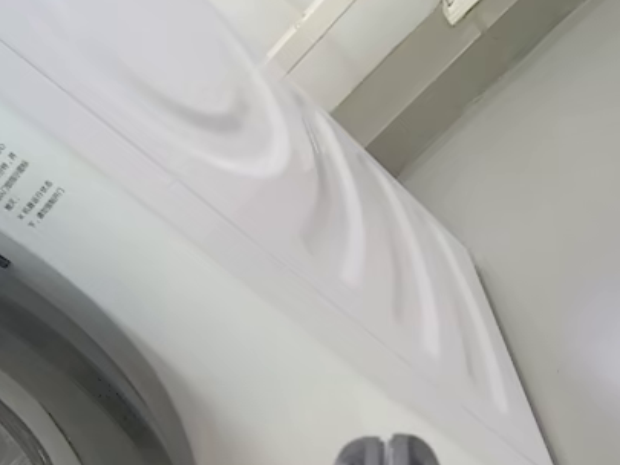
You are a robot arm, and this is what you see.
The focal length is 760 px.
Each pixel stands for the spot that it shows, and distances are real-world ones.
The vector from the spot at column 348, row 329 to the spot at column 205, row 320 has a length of 10.2 cm.
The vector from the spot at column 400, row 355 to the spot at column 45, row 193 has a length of 26.0 cm.
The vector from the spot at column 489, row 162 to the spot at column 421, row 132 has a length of 20.7 cm.
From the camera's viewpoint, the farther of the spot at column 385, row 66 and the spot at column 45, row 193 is the spot at column 385, row 66.
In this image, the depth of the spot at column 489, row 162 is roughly 112.0 cm.
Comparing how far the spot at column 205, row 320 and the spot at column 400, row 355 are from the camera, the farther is the spot at column 400, row 355.
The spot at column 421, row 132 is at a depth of 130.3 cm.
